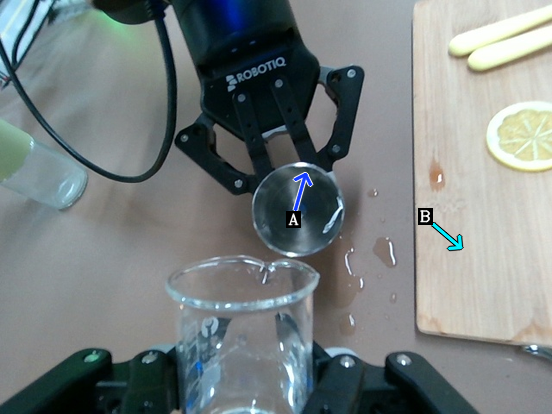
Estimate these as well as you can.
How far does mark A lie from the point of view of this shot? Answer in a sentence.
The z-distance from the camera to mark A is 0.170 metres.

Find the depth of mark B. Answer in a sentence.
Looking through the camera, mark B is about 0.237 metres away.

